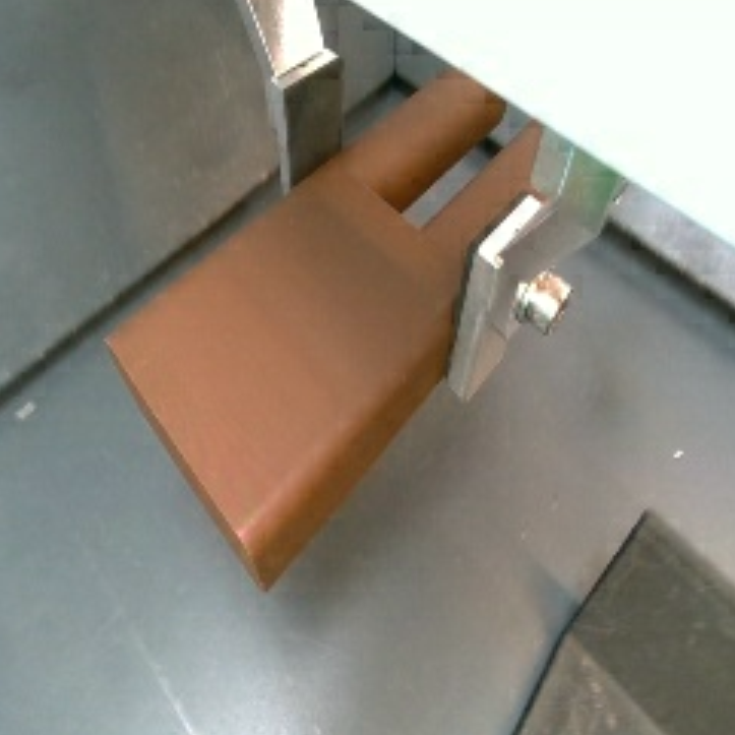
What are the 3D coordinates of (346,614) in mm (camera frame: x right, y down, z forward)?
(-8, 65, 167)

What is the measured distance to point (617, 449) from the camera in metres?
0.20

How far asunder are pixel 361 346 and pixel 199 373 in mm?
41

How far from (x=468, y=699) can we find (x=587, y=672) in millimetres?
39

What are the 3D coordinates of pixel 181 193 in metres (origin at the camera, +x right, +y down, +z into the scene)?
(-0.090, -0.063, 0.228)

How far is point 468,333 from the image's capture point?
0.414 feet

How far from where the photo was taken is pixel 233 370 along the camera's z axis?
4.66 inches

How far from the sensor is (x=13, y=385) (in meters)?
0.20

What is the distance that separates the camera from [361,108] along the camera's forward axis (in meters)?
0.29

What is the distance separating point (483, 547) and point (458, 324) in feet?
0.26

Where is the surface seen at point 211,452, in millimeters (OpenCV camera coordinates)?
(-35, 15, 108)

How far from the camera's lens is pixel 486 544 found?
0.18 meters

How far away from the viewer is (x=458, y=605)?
0.17 m

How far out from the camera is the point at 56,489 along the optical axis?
181 millimetres

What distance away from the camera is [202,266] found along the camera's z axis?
0.13 metres

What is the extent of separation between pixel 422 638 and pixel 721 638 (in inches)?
3.47

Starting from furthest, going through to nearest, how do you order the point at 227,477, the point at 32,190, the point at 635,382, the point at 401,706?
the point at 635,382 > the point at 32,190 > the point at 401,706 > the point at 227,477

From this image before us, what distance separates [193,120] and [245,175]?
31 millimetres

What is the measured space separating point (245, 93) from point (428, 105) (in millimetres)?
111

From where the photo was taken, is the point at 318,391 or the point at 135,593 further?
the point at 135,593

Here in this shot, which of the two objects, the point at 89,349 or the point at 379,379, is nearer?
the point at 379,379

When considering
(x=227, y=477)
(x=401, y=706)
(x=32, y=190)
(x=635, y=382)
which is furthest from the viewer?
(x=635, y=382)

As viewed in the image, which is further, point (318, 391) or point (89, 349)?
point (89, 349)
